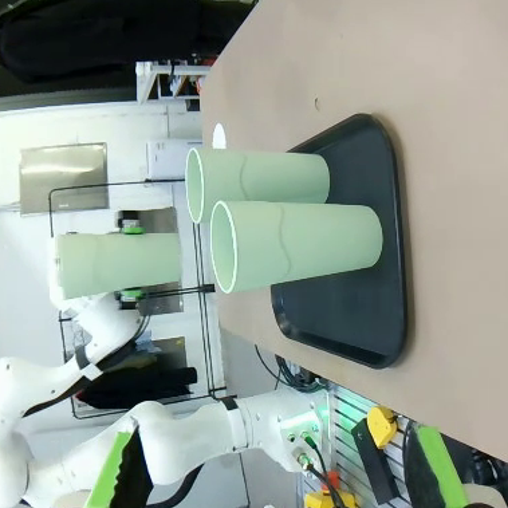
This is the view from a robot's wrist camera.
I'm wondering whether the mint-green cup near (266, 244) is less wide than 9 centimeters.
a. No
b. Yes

b. Yes

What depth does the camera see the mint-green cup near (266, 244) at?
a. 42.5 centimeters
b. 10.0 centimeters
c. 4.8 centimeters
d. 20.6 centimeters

a. 42.5 centimeters

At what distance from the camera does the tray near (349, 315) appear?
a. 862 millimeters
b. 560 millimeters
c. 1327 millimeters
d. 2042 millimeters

b. 560 millimeters

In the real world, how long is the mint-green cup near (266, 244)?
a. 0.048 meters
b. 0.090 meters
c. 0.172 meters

c. 0.172 meters

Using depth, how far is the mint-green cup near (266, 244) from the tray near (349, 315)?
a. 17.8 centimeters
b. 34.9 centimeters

a. 17.8 centimeters

